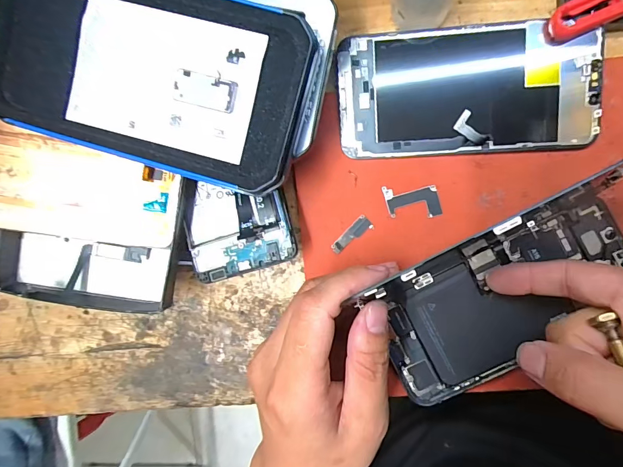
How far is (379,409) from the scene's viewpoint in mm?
194

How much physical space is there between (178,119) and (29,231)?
117mm

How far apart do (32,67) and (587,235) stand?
32.6cm

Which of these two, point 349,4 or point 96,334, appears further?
point 96,334

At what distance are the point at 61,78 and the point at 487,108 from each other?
0.24 metres

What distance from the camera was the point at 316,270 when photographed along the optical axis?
0.26 metres

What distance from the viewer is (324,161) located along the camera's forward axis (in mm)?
251

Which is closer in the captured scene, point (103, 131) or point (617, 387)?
point (617, 387)

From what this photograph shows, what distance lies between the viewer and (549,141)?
0.22 meters

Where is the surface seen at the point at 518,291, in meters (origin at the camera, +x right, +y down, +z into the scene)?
(0.123, 0.034, 0.210)

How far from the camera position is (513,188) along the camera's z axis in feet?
0.75

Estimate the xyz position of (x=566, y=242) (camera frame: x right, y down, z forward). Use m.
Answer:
(0.158, 0.006, 0.217)

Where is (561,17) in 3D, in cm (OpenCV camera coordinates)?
(14.2, -12.2, 20.0)

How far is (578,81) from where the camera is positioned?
0.690 feet

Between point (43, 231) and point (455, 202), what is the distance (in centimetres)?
25.6

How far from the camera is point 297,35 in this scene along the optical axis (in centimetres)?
19.2

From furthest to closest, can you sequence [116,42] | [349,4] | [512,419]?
[512,419]
[349,4]
[116,42]

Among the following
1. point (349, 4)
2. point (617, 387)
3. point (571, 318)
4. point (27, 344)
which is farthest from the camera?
point (27, 344)

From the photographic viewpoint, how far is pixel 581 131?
8.44 inches

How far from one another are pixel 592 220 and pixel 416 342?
13.3cm

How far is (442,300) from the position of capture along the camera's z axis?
235 mm

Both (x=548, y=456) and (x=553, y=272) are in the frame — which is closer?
(x=553, y=272)

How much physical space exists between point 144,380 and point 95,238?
0.11 m
